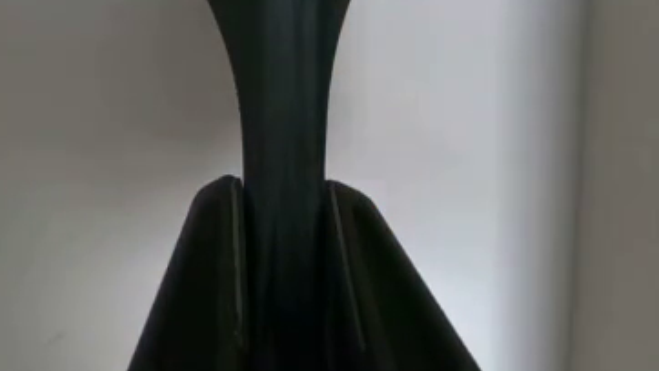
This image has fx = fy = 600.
The 3D distance between pixel (632, 42) and pixel (8, 157) comes to 0.202 m.
Between pixel (421, 126) and pixel (632, 42), the one lying at greater depth is pixel (421, 126).
The camera is separated from pixel (86, 293) by 0.206 m.
Pixel (31, 110) is at a depth of 0.197 m.
A string stretched from pixel (596, 360) to pixel (86, 293) would measure 0.178 m.
Pixel (596, 360) lies at roughly 0.209 m from the camera.
From the lens, pixel (8, 157) is about 0.196 m away.
